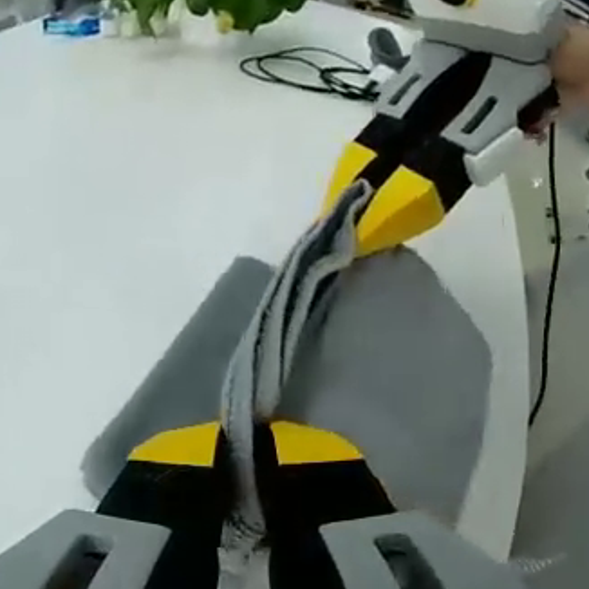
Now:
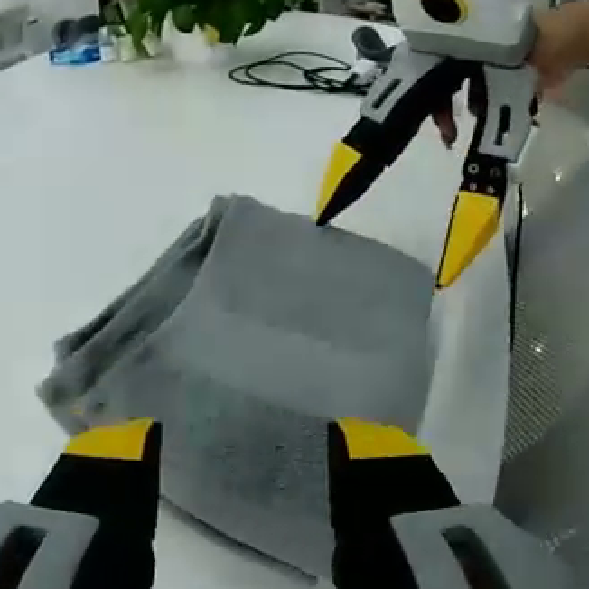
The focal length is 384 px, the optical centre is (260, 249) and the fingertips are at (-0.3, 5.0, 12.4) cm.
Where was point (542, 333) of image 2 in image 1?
[557, 379]
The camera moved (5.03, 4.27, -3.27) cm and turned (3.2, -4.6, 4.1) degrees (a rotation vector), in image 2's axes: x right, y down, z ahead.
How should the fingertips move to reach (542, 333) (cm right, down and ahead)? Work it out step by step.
Match in image 1: (557, 379)
Lens distortion: too large to triangulate
Depth by eye ≈ 24.1 cm
Right of the camera ≈ 22.7 cm
Down from the camera ≈ 6.7 cm
Offset = (right, down, depth) - fingertips = (22.7, 6.7, 24.1) - (-0.3, 5.0, 12.4) = (23.0, 1.7, 11.7) cm
Between the fingers? no
